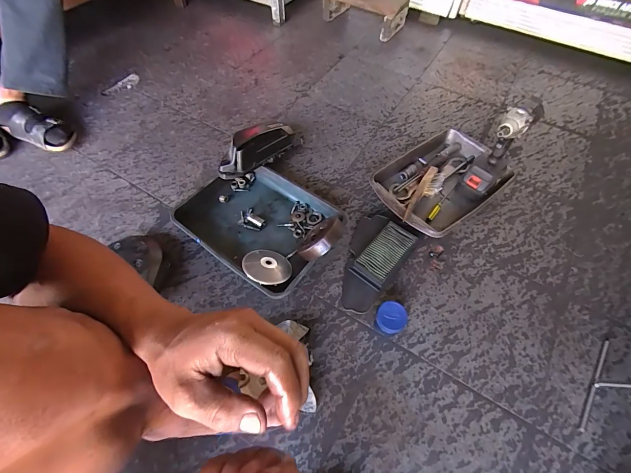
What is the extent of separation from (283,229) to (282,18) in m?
1.029

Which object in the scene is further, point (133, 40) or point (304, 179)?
point (133, 40)

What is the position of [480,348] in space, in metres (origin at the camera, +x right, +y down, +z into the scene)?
(0.337, 0.229, 0.633)

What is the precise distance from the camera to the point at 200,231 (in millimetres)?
762

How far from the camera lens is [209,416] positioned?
0.658ft

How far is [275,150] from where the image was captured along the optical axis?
33.23 inches

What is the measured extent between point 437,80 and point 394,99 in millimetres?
206

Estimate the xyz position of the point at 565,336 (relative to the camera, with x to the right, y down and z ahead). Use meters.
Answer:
(0.519, 0.207, 0.645)

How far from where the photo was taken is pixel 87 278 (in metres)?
0.296

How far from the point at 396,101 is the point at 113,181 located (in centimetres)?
89.4

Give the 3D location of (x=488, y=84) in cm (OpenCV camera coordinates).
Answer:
(60.8, -53.5, 109.3)

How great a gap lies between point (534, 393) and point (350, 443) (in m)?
0.362

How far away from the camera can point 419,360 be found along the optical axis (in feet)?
2.035

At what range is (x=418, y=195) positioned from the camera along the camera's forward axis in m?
0.764

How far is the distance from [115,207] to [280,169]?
0.440 metres

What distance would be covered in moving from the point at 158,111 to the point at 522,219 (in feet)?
3.684

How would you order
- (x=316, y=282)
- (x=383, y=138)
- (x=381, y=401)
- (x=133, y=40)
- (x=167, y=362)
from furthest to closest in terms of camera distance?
(x=133, y=40)
(x=383, y=138)
(x=316, y=282)
(x=381, y=401)
(x=167, y=362)

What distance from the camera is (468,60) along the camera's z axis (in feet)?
3.814

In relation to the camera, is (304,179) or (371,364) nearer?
(371,364)

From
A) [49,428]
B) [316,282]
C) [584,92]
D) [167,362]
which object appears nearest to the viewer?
[49,428]

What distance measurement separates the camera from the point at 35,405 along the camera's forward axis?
0.170m

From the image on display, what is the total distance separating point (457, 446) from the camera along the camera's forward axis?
544 mm

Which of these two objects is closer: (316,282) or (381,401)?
(381,401)
